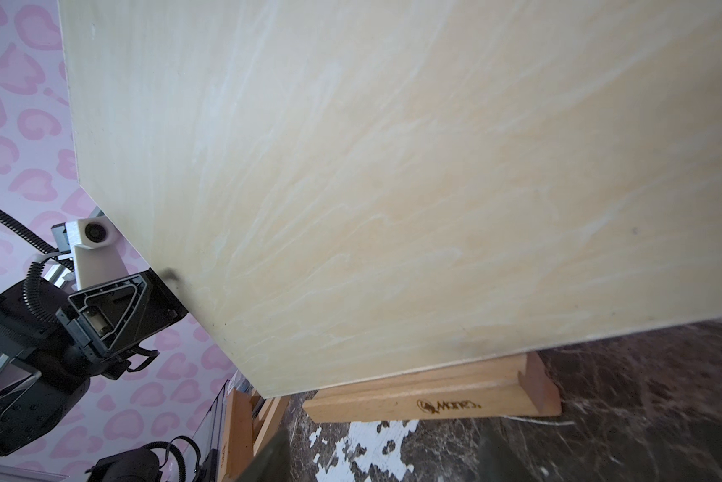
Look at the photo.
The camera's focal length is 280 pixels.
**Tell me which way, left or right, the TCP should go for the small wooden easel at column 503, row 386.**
right

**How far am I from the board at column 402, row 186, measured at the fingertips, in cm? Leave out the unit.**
7.6

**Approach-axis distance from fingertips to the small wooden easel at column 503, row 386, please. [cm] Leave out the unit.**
2.2

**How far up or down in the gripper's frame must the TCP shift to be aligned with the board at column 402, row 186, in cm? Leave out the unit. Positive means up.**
6.1

